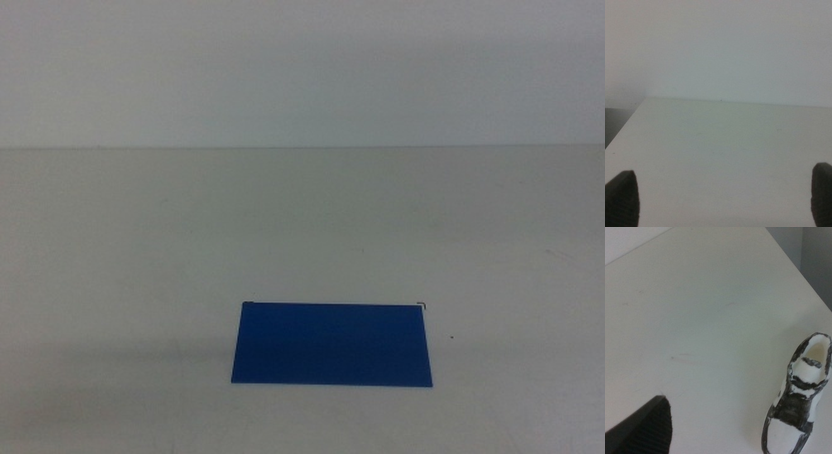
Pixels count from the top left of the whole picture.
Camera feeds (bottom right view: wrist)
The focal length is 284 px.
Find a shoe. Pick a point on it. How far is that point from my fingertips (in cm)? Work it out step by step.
Where the fingertips would meet: pixel (753, 418), depth: about 11.9 cm
Shoe: pixel (802, 392), depth: about 32.1 cm
Forward = object depth - fingertip depth = 32.1 - 11.9 = 20.2 cm
Right of the fingertips: about 6.8 cm
Down from the fingertips: about 2.5 cm
Total distance = sqrt(forward^2 + right^2 + down^2) = sqrt(20.2^2 + 6.8^2 + 2.5^2) = 21.5 cm
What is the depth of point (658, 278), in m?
0.496
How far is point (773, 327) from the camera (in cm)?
42.2
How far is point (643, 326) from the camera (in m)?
0.464
